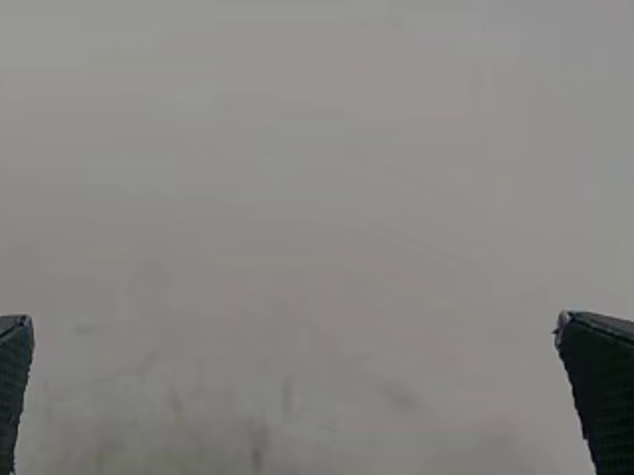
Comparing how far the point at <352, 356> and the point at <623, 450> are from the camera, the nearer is the point at <623, 450>.
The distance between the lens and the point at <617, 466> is 3.7 inches.
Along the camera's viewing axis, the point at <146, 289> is 6.7 inches out.
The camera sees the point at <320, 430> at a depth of 5.9 inches.
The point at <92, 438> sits 5.4 inches from the camera.
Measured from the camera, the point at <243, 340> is 6.4 inches away.
